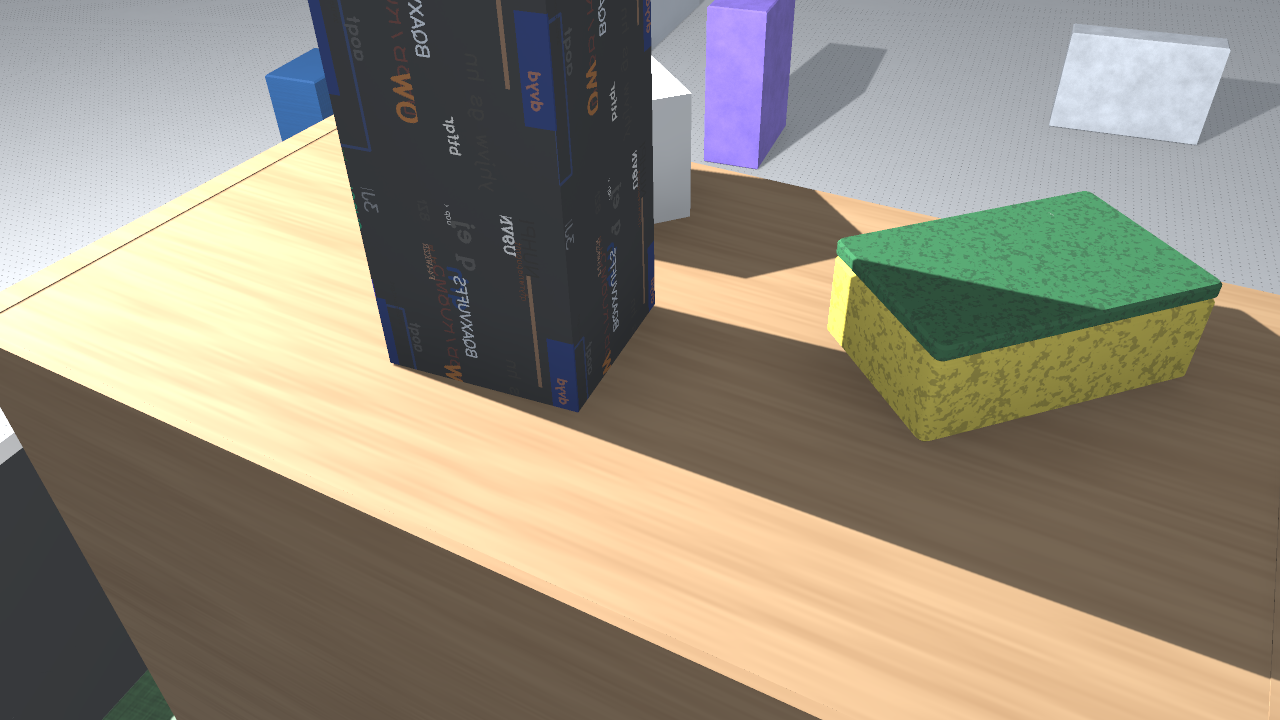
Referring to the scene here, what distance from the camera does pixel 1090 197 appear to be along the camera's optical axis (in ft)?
1.182

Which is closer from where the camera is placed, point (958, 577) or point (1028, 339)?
point (958, 577)

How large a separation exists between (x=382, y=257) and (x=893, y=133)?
296.0 centimetres

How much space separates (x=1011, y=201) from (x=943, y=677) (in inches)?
105.86

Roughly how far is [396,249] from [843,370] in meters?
0.161

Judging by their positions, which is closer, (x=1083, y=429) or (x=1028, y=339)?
(x=1028, y=339)

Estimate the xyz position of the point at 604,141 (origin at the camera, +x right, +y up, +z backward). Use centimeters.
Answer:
(-1.1, 6.8, -29.9)

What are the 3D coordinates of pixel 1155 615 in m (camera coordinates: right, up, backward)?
(0.139, -0.069, -0.260)

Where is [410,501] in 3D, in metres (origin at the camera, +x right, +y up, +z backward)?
(-0.071, -0.044, -0.300)

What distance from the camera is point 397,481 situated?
0.307 meters

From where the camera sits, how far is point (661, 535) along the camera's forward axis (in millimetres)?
287

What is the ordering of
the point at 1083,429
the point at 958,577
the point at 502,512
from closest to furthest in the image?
the point at 958,577
the point at 502,512
the point at 1083,429

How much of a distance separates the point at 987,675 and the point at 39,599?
29.78 inches

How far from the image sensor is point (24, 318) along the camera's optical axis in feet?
1.256

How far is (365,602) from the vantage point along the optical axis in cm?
33.3

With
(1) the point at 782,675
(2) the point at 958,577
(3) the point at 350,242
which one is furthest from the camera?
(3) the point at 350,242

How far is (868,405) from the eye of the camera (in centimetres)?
33.1

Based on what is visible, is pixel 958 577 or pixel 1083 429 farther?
pixel 1083 429

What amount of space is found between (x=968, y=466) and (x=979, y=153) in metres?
2.870

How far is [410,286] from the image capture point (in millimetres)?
326

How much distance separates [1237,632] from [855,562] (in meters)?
0.100

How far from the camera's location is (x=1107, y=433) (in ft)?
1.041

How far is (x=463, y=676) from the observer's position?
327 mm
